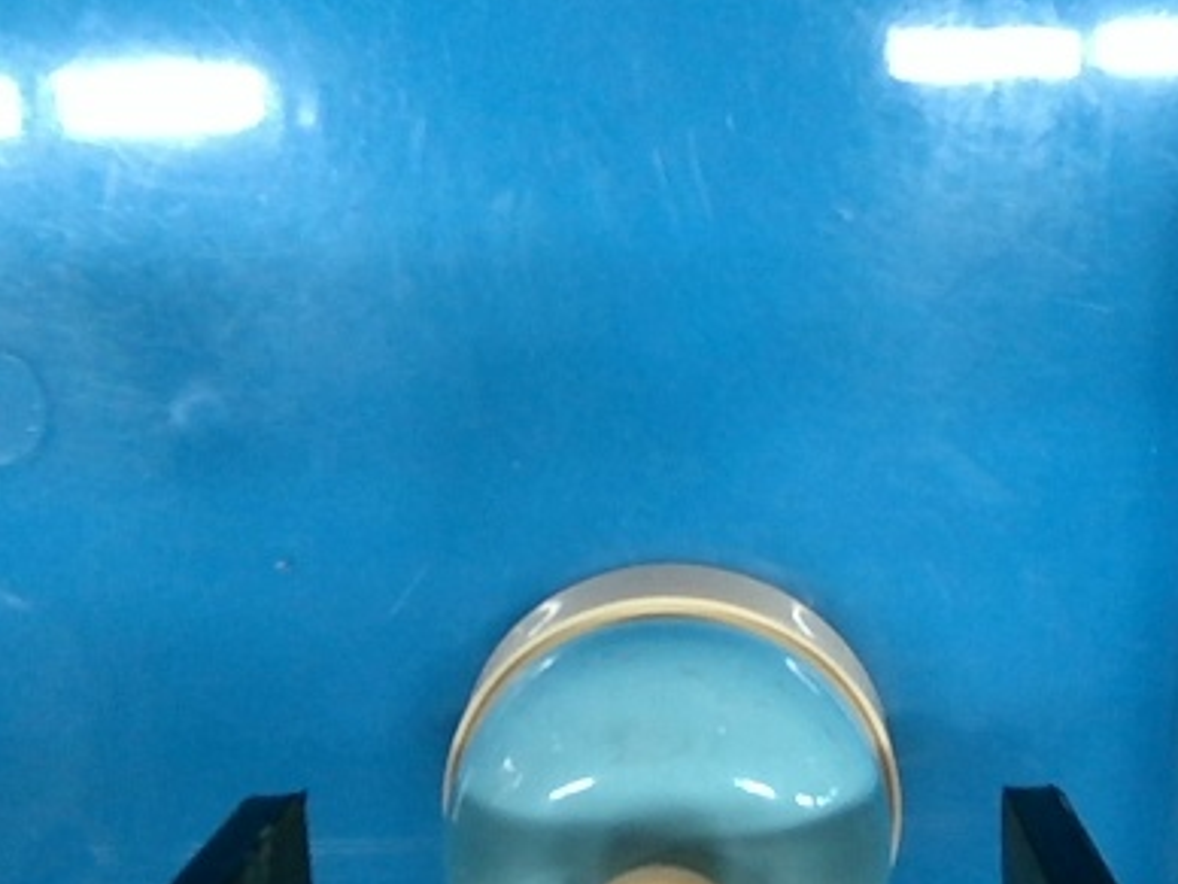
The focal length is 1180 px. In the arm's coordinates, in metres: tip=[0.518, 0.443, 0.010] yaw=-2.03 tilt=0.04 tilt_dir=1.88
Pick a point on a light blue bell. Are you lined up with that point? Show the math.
Light blue bell: pixel (672, 806)
Where the gripper would land: (655, 812)
Offset right in the picture ≈ 0.004 m
Offset up in the picture ≈ 0.011 m
Picture right, in the arm's axes = (cos(yaw), sin(yaw)) = (cos(-2.03), sin(-2.03)) = (-0.443, -0.896)
Picture up, in the arm's axes = (-sin(yaw), cos(yaw)) = (0.896, -0.443)
Move = offset right × picture right + offset up × picture up = 0.004 × (-0.443, -0.896) + 0.011 × (0.896, -0.443) = (0.008, -0.008) m
Goal = tip + move = (0.518, 0.443) + (0.008, -0.008) = (0.526, 0.435) m
Length of the move = √(0.008² + (-0.008)²) = 0.011 m
Lined up (within 0.02 m)? 0.011 < 0.02, so yes
